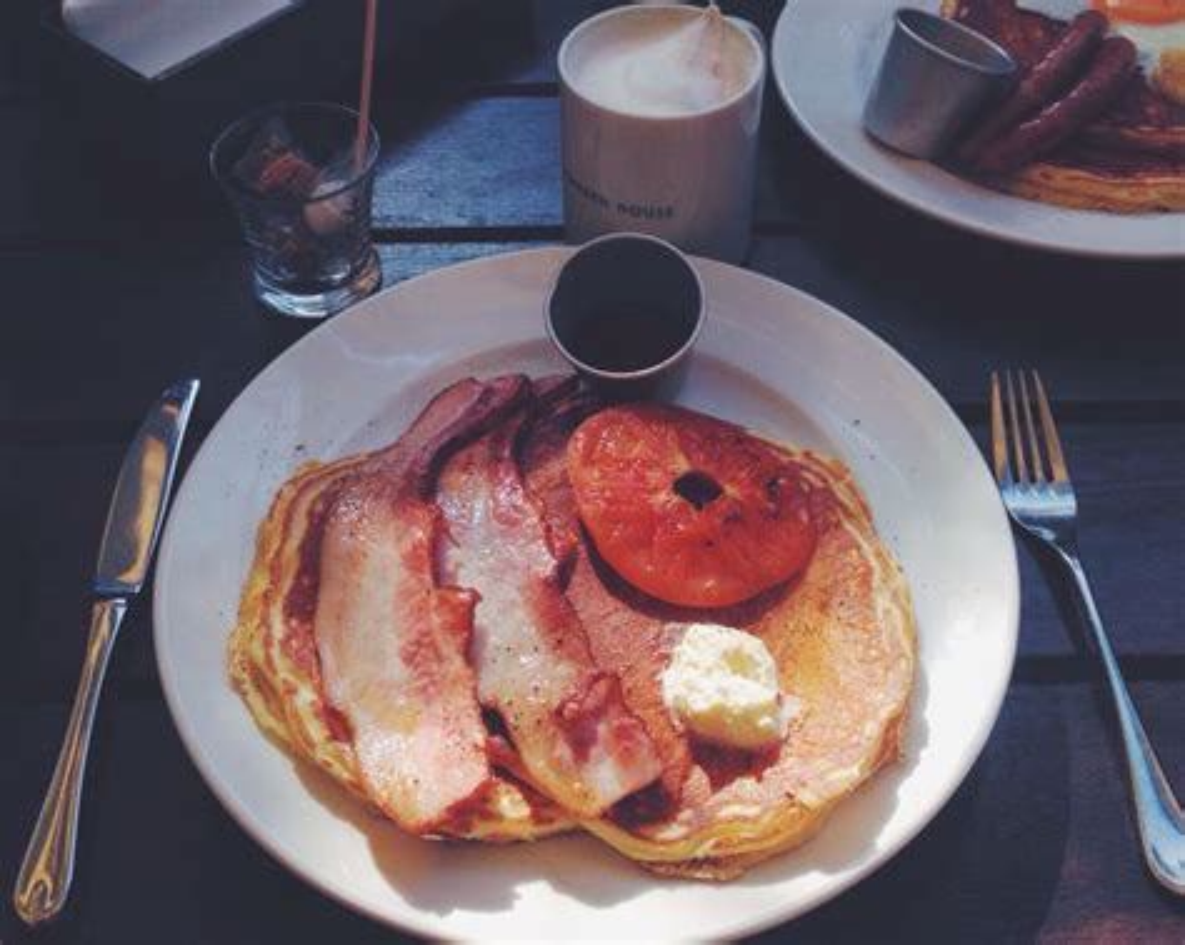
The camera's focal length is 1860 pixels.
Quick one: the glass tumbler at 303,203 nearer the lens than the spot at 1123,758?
no
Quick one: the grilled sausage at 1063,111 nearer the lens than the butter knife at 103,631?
no
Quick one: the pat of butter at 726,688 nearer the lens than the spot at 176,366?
yes
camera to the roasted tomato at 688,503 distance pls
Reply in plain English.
Measured from the camera, the roasted tomato at 688,503 is 62.2 cm away.
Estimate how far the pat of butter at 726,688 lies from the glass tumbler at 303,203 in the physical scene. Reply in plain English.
Straight-line distance, the glass tumbler at 303,203 to the pat of butter at 726,688: 24.6 cm.
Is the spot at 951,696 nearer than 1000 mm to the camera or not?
yes
